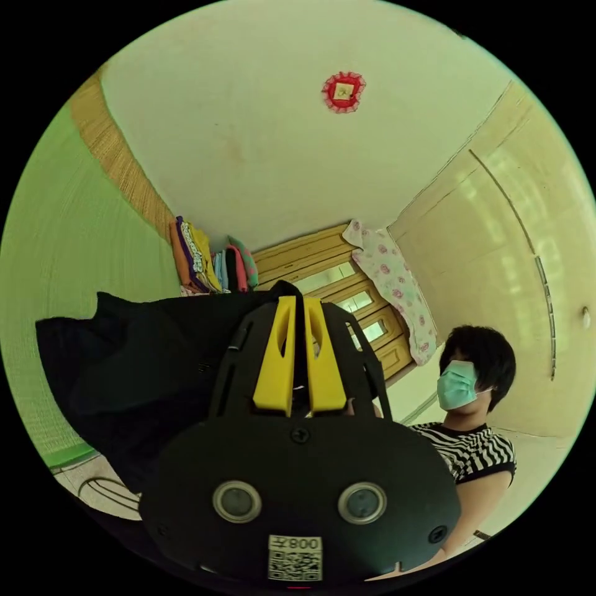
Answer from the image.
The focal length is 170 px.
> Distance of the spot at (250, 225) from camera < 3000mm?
Yes.
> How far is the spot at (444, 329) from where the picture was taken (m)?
Its depth is about 2.895m.
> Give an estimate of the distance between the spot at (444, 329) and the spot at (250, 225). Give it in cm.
Around 404.9cm, point to point.
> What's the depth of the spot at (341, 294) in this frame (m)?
Looks like 2.512m.
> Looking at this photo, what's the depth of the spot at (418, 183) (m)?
Around 2.024m.
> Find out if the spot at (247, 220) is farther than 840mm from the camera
Yes.
